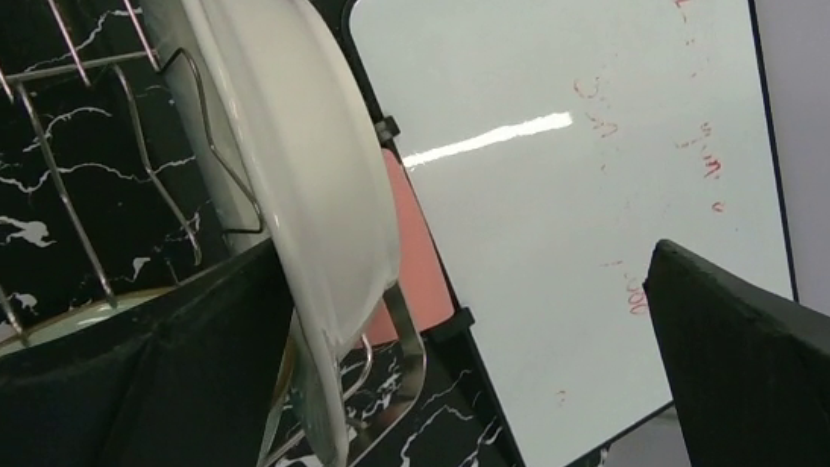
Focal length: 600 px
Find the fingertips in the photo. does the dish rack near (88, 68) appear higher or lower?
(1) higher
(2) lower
(1) higher
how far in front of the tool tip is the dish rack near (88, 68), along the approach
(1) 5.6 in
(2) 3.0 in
(1) 5.6 in
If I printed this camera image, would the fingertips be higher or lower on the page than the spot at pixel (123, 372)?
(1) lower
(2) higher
(2) higher
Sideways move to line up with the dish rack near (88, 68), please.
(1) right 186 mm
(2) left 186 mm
(2) left 186 mm
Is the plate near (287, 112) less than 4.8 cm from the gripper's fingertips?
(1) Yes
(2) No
(2) No
